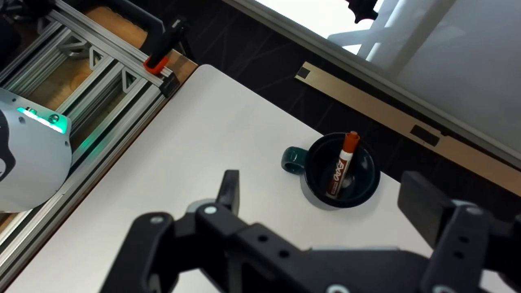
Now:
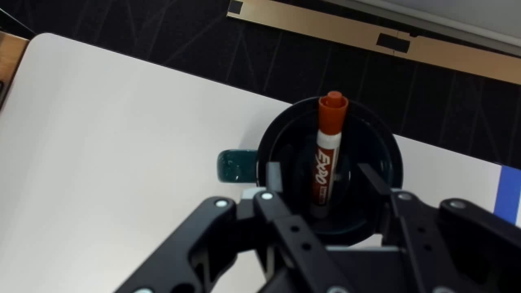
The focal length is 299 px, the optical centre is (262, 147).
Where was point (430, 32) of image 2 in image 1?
[459, 136]
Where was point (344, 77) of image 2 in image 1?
[376, 150]
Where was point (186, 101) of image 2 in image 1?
[271, 120]
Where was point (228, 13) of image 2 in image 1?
[296, 75]
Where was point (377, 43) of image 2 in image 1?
[411, 132]
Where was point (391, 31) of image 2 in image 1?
[425, 125]
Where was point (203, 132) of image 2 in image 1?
[275, 139]
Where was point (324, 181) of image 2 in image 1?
[337, 179]
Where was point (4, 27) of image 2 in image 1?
[187, 55]
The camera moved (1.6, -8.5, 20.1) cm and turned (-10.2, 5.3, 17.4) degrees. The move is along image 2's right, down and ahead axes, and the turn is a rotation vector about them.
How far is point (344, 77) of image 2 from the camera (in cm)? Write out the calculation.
In image 1: (376, 150)
Lens distortion: small
Without the rotation = (376, 150) rotated by (10.2, -5.3, -17.4) degrees = (336, 68)
Disparity in y = 68 - 77 = -9 px, too small to triangulate
Depth by eye ≈ 109.5 cm
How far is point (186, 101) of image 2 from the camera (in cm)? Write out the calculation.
In image 1: (271, 120)
Lens distortion: small
Without the rotation = (271, 120) rotated by (10.2, -5.3, -17.4) degrees = (226, 68)
Disparity in x = 226 - 186 = 40 px
Pixels from centre = 226 - 262 = -36 px
Depth = (focal length * move right - pixels from centre * move ahead) / disparity = (299 * 1.6 - (-36) * 20.1) / 40 = (478.4 - (-723.6)) / 40 = 1202 / 40 = 30.1 cm
